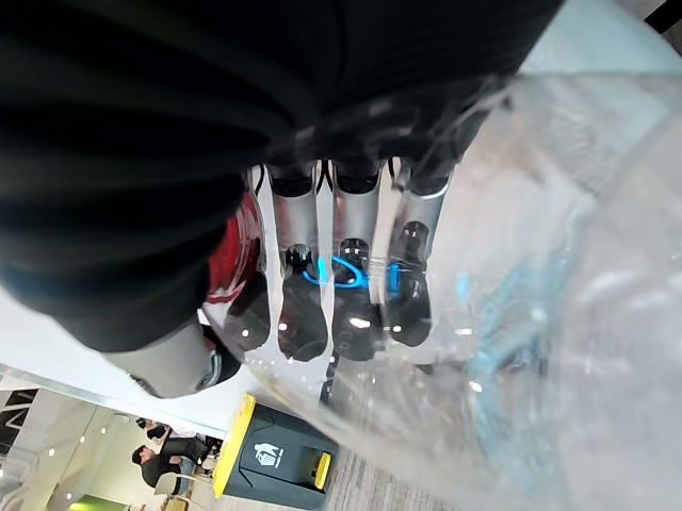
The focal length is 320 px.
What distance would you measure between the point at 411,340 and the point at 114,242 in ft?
0.463

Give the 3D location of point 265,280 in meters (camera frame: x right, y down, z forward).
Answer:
(-0.022, 0.004, 0.108)

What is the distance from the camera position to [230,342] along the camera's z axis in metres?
0.109

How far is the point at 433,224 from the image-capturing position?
0.134m

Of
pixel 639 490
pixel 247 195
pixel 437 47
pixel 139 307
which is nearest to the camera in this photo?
pixel 437 47

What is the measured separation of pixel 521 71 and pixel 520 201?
0.123 meters

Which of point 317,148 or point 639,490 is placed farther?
point 639,490

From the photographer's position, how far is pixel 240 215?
0.111m

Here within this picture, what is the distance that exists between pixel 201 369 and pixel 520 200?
0.341m

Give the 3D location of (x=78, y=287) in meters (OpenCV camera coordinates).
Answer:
(-0.055, 0.004, 0.069)

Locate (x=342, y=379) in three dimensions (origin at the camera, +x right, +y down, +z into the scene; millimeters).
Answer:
(10, 96, 275)

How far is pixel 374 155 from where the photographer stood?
0.080m

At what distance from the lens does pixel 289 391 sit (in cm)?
24.6

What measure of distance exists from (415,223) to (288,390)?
0.173 m

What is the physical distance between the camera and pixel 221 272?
0.329 ft

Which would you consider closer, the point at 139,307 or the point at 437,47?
the point at 437,47

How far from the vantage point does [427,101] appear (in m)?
0.065

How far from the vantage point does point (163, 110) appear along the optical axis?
47mm

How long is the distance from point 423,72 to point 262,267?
73 mm

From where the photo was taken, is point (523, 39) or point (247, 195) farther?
point (247, 195)

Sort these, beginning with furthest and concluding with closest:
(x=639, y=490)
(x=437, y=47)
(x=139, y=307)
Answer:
(x=639, y=490) → (x=139, y=307) → (x=437, y=47)

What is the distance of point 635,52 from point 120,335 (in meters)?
0.437

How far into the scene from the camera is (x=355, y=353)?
0.456 ft
